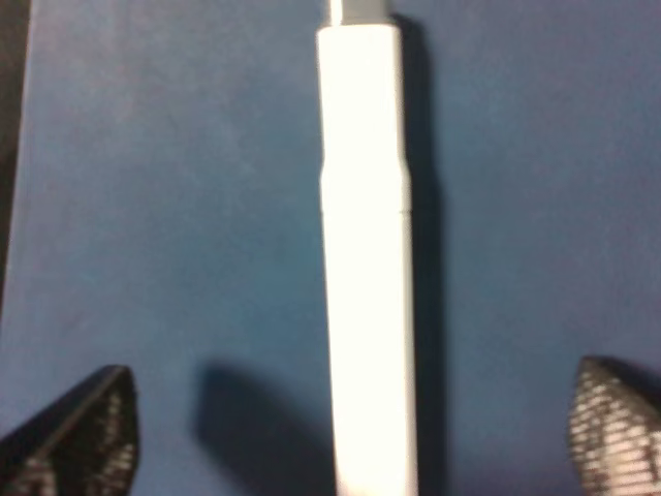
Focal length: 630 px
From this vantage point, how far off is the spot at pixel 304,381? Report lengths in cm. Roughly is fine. Approximately 14 cm
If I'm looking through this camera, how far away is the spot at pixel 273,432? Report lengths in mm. Approximately 144 mm
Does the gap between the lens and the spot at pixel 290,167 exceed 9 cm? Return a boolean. True
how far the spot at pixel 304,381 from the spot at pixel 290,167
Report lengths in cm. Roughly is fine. Approximately 5 cm
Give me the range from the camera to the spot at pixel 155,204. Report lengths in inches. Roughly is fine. Approximately 5 in
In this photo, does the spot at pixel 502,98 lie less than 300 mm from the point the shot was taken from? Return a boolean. True
